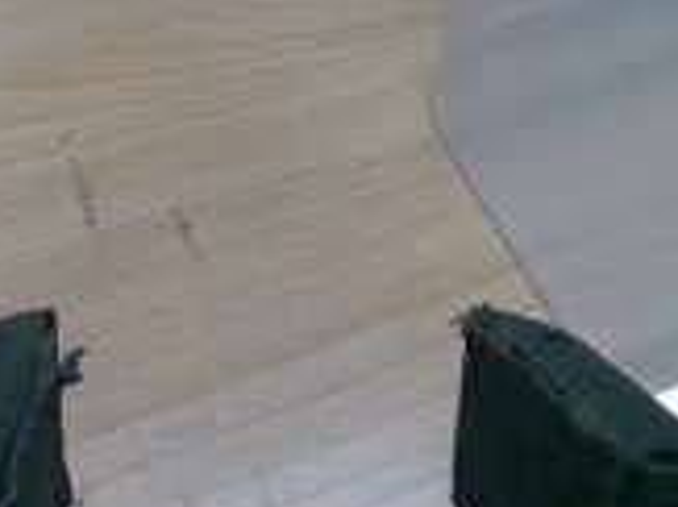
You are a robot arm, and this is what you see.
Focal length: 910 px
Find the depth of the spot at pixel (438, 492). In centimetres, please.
The spot at pixel (438, 492) sits about 19.1 centimetres away.

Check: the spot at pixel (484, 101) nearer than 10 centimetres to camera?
no

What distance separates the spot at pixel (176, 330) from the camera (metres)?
Maybe 0.205 metres.

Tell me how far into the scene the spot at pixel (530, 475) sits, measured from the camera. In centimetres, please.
9.1 centimetres, roughly.

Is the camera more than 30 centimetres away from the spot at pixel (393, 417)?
no

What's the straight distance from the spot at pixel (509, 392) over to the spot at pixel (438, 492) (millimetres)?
It's about 102 millimetres.

